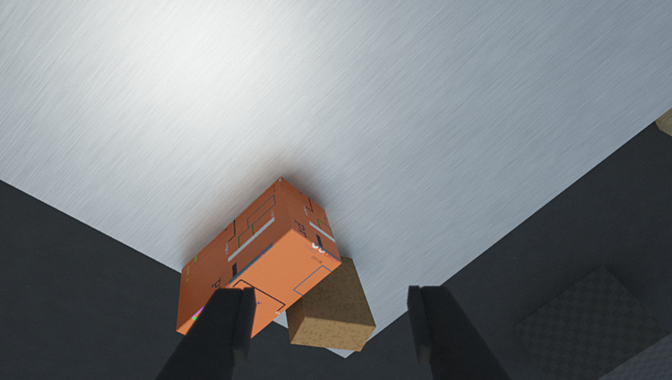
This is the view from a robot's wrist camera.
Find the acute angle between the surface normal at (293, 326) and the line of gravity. 90°
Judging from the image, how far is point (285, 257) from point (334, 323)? 3.3 inches
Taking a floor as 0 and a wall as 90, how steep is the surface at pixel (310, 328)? 0°
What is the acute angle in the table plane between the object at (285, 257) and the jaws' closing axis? 42°
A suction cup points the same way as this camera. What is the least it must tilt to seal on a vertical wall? 54°
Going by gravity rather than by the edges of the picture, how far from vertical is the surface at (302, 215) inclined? 0°
